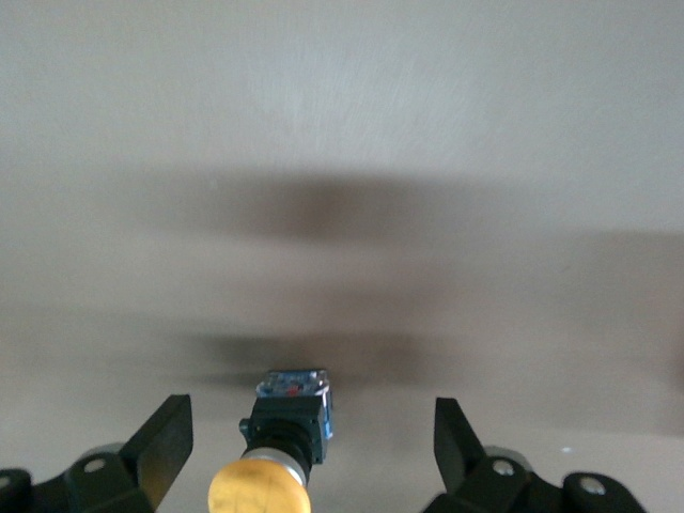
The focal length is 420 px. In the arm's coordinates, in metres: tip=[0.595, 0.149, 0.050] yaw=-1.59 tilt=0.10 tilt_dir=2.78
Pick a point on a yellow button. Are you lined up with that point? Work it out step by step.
Yellow button: pixel (281, 454)
Where the gripper would land: (326, 349)
Error right in the image ≈ -0.014 m
Error up in the image ≈ -0.014 m
Image right, in the arm's axes = (cos(yaw), sin(yaw)) = (cos(-1.59), sin(-1.59)) = (-0.019, -1.000)
Image up, in the arm's axes = (-sin(yaw), cos(yaw)) = (1.000, -0.019)
Move = error right × image right + error up × image up = -0.014 × (-0.019, -1.000) + (-0.014) × (1.000, -0.019) = (-0.014, 0.014) m
Goal = tip + move = (0.595, 0.149) + (-0.014, 0.014) = (0.581, 0.163) m
Distance to move = √((-0.014)² + 0.014²) = 0.01980 m
Lined up (within 0.02 m)? 0.01980 < 0.02, so yes
